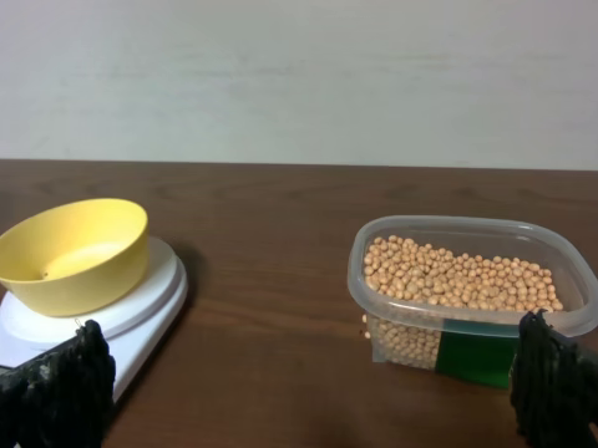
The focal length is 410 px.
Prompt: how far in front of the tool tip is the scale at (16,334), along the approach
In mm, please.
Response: Roughly 171 mm

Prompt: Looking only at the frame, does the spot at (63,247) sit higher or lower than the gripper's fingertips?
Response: Higher

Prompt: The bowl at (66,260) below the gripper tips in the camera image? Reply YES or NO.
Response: NO

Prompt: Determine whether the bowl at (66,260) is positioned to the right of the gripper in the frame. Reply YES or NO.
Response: NO

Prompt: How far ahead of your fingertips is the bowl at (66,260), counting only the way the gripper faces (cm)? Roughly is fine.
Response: Roughly 23 cm

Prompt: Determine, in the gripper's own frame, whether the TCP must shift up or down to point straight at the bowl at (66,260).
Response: Down

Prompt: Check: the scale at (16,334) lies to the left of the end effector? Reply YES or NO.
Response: YES

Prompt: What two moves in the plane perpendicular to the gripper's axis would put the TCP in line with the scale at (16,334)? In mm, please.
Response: 223 mm left / 136 mm down

